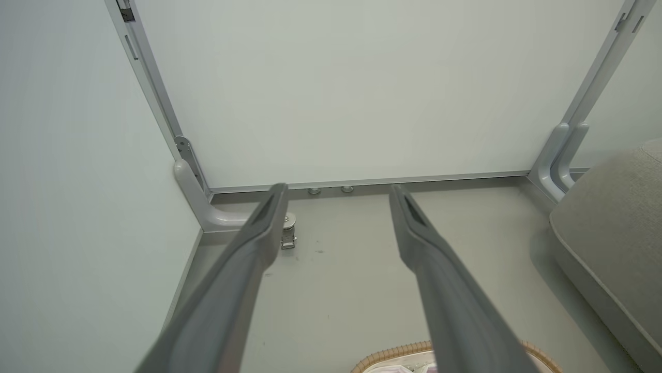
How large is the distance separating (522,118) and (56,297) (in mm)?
888

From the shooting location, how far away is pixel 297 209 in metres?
0.72

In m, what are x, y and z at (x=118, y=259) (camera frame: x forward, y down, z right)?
(0.315, 0.106, -0.276)

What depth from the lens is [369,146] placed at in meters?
0.63

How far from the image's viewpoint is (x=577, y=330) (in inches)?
18.25

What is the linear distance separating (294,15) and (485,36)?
37.6 cm

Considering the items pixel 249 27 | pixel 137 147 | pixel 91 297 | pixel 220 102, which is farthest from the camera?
pixel 220 102

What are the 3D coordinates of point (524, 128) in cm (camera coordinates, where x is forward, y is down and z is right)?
(64.0, -12.8, 50.0)

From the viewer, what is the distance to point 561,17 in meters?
0.48

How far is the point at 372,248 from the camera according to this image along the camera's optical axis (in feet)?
2.03

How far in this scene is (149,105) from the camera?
1.282 feet

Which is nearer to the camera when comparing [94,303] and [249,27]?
[94,303]

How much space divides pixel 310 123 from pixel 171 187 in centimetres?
30.4

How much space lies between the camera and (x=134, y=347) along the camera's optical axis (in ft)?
1.08

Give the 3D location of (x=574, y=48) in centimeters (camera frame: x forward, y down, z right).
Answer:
(52.0, -28.3, 53.0)

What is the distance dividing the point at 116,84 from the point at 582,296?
93.1 centimetres

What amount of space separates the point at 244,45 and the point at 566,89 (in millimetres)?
734

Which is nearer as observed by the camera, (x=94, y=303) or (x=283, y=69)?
(x=94, y=303)

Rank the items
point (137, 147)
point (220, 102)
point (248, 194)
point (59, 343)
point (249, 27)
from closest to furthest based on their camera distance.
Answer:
point (59, 343) → point (137, 147) → point (249, 27) → point (220, 102) → point (248, 194)

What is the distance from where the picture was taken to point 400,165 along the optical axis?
0.67 metres

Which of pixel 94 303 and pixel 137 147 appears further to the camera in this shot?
pixel 137 147

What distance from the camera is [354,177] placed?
2.254 feet

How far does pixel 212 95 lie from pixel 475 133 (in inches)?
24.57
